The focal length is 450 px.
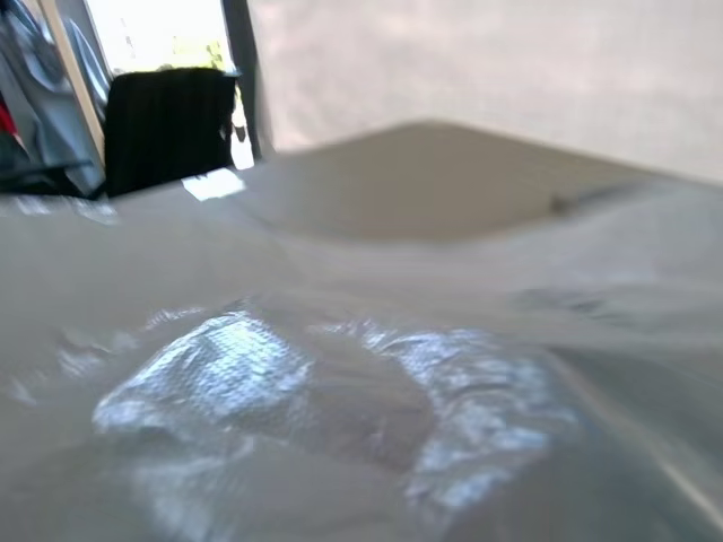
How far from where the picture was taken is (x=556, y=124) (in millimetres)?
703

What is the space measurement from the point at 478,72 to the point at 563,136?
188 millimetres

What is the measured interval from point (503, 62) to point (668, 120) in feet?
0.880

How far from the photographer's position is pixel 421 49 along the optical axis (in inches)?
33.03

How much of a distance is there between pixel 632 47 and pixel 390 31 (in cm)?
45.3

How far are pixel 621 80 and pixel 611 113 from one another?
44 millimetres

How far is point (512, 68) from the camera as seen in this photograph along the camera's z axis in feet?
2.387

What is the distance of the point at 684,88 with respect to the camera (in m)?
0.569

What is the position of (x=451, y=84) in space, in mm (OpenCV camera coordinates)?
(174, -344, 812)

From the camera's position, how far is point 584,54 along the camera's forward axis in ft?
2.119

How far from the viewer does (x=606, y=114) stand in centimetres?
64.5

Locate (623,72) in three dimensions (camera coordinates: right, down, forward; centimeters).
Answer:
(37.2, -27.8, 61.5)

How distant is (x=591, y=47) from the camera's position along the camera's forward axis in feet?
2.086

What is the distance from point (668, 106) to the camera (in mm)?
587

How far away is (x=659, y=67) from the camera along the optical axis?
0.583 m

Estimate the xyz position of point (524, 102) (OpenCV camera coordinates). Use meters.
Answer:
(0.277, -0.279, 0.729)

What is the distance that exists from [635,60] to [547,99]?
0.420 feet
